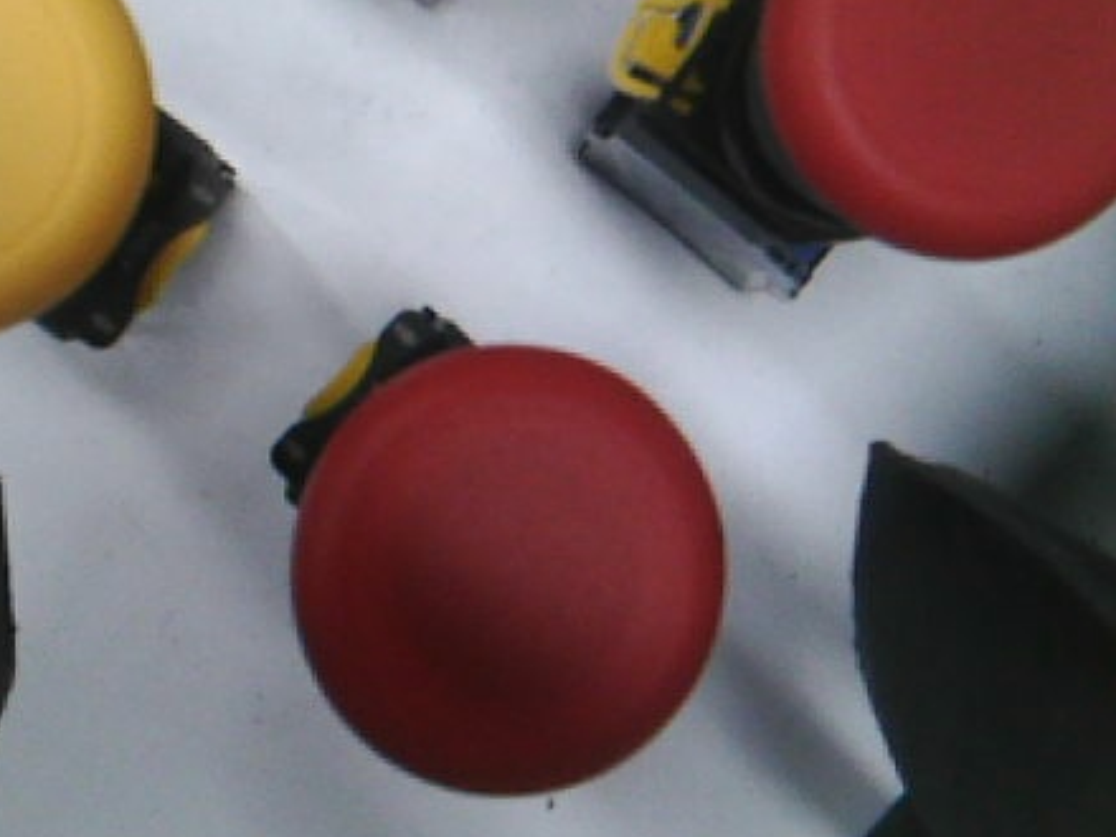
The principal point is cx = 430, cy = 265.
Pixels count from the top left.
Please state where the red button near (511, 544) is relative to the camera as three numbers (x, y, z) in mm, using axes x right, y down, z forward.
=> 7, 24, 108
